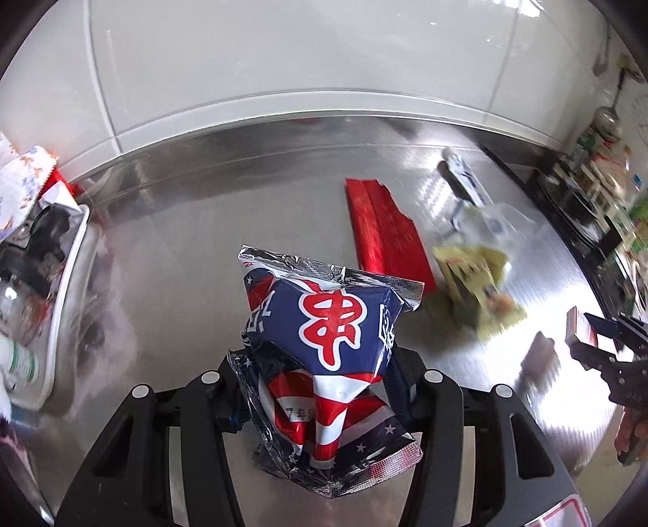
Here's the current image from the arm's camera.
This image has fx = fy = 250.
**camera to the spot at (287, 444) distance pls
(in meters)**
0.064 m

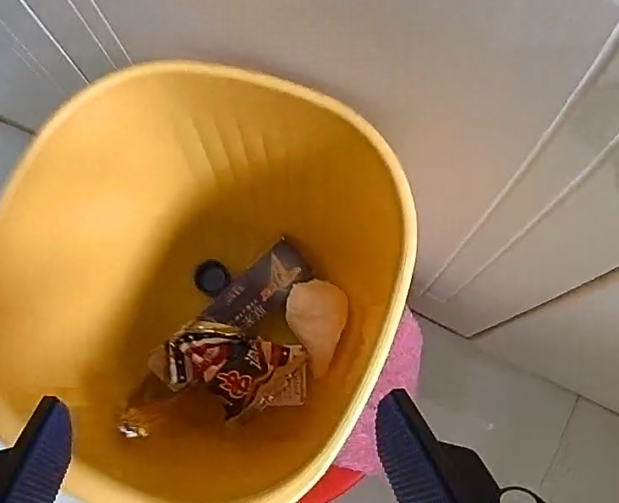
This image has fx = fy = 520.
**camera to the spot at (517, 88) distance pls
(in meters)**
0.189 m

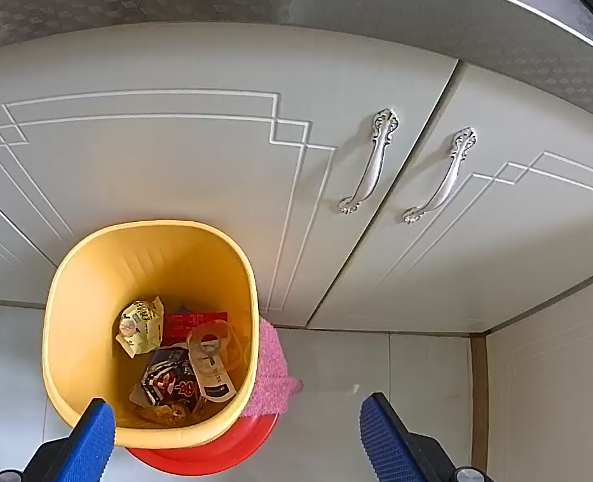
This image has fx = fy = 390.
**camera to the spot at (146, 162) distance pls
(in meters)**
0.319 m

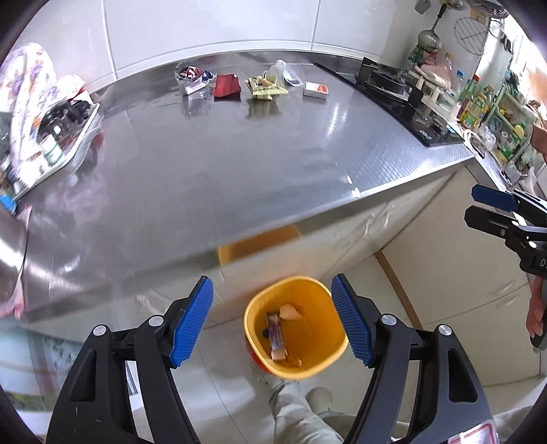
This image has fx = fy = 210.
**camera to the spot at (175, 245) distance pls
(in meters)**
0.185 m

